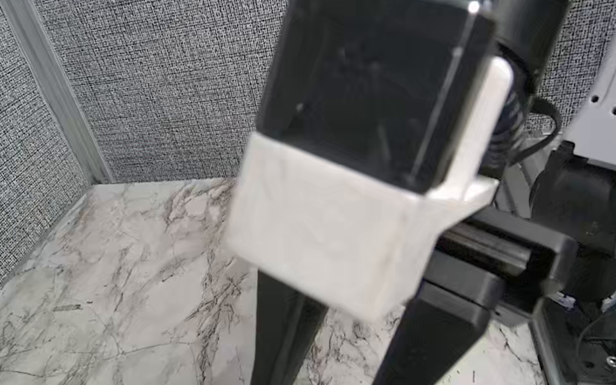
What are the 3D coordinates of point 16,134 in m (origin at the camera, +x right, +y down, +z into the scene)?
(-0.508, -0.094, 0.696)

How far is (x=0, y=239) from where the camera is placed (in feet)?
2.131

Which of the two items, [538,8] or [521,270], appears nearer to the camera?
[521,270]

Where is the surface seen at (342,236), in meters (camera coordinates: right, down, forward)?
(0.005, 0.006, 0.065)

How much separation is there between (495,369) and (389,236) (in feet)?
1.350

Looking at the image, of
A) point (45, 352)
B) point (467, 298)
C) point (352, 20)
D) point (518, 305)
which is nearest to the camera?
point (352, 20)

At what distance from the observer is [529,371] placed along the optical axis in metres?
0.408

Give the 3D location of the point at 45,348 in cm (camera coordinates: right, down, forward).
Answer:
(-33.1, 18.4, 49.8)

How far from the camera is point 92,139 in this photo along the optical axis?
2.729 feet

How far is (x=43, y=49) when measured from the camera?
732mm

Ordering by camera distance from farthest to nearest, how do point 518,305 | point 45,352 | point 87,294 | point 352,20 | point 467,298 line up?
1. point 87,294
2. point 45,352
3. point 518,305
4. point 467,298
5. point 352,20

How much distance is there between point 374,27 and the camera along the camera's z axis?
0.063 meters

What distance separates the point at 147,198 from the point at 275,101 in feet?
2.393

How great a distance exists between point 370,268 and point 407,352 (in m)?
0.076

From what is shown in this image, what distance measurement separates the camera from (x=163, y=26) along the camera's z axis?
0.694 meters

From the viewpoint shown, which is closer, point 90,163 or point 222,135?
point 222,135

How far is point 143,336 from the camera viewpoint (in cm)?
49.3

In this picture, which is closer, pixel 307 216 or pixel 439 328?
pixel 307 216

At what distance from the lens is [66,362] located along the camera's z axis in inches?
18.79

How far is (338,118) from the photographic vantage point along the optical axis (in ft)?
0.211

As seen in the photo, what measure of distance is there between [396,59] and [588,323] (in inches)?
17.82

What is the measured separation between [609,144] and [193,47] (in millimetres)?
576

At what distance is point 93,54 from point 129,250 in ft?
1.154
